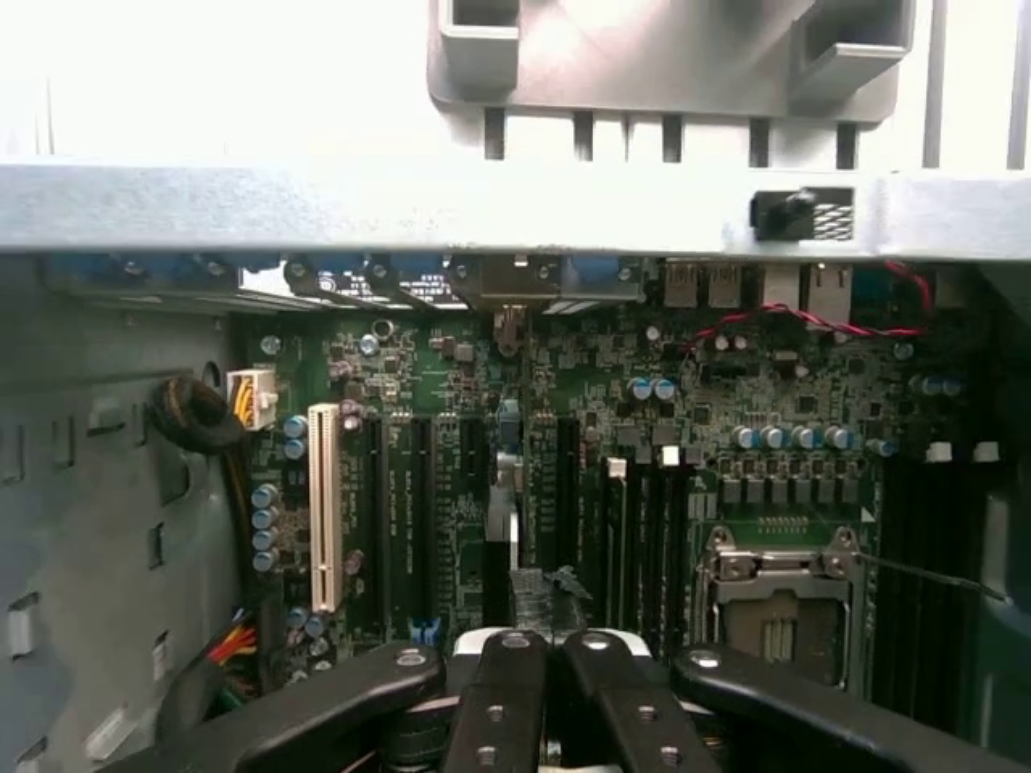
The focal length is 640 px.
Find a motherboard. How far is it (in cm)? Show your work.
Position in the image: (679, 451)
Opposite edges: (249, 469), (882, 479)
Size in pixels = sqrt((882 - 249)**2 + (479 - 469)**2) = 633 px
Actual size ~ 27.5 cm
Distance from the camera = focal length * actual size / size in pixels = 640 * 27.5 / 633 = 27.8 cm
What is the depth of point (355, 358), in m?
0.268
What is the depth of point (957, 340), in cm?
27.2
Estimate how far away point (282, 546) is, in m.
0.273
